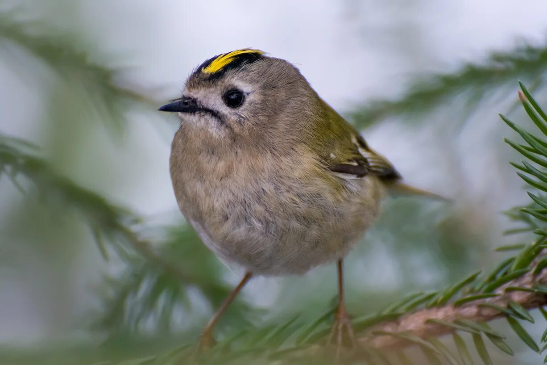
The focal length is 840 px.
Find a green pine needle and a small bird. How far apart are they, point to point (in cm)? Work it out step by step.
Green pine needle: at (523, 333), depth: about 13.9 cm
Small bird: at (272, 173), depth: about 17.3 cm
Gap in the image plane: about 5.0 cm
Depth gap = 17.3 - 13.9 = 3.4 cm
Total distance = sqrt(gap in the image plane^2 + depth gap^2) = sqrt(5.0^2 + 3.4^2) = 6.0 cm
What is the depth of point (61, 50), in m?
0.175
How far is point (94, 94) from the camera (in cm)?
18.0
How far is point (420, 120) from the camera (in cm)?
19.4
